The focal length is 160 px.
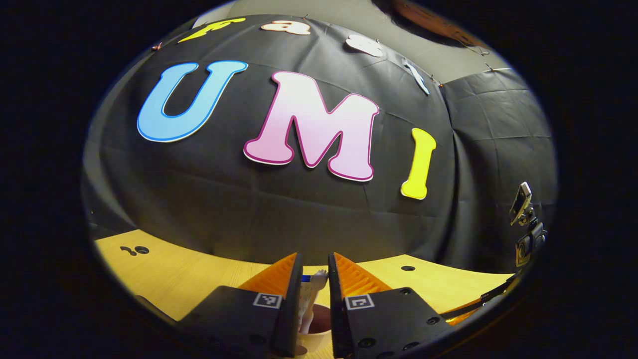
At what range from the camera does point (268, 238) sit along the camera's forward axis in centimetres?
37.9

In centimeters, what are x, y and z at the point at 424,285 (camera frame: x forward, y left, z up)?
(27.3, -28.7, -31.4)

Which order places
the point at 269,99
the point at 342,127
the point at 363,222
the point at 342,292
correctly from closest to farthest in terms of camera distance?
the point at 342,292 < the point at 269,99 < the point at 342,127 < the point at 363,222

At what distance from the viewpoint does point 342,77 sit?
0.40 m

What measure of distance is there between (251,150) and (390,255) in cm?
62.5

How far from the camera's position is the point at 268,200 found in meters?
0.37

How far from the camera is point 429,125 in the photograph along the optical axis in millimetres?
544

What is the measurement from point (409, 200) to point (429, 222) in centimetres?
21.5

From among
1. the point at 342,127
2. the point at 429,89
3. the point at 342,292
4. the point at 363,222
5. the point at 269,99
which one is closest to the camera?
the point at 342,292

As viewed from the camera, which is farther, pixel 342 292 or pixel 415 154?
pixel 415 154

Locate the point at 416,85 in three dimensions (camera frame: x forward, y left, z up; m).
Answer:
(0.519, -0.472, 0.539)

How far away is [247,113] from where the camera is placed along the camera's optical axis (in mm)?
326

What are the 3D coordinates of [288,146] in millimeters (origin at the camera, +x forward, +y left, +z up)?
(368, 72, 101)

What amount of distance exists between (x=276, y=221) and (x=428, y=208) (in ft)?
1.99

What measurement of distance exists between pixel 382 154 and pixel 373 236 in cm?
30.2

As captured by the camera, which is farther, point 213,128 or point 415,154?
point 415,154

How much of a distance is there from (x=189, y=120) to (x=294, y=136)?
28.2cm

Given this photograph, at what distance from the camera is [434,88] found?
23.11 inches

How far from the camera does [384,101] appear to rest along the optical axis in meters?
0.46

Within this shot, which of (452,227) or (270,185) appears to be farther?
(452,227)

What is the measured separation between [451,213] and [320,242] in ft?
2.38

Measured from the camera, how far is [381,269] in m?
0.42

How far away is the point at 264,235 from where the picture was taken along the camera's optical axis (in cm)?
37.4
